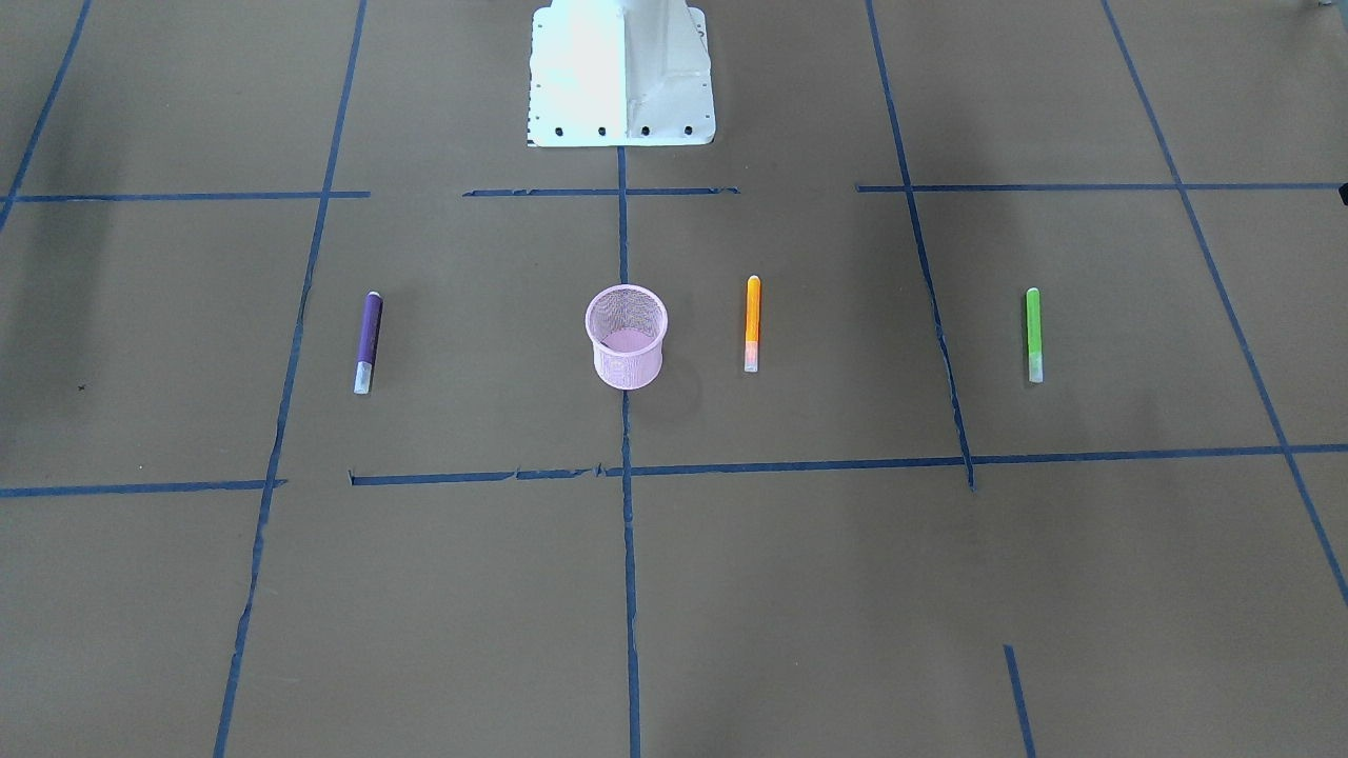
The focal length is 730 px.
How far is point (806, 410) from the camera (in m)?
0.88
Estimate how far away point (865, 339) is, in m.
0.92
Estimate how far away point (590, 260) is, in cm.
94.8
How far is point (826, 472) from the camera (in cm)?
84.3
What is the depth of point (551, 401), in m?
0.87
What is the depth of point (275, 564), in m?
0.78
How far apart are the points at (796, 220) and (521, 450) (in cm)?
47.8
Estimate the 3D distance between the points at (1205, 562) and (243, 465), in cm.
108.6
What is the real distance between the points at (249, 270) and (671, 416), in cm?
56.9
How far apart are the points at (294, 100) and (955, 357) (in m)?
0.97
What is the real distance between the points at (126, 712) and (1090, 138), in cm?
138.8
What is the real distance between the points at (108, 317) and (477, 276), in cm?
44.4
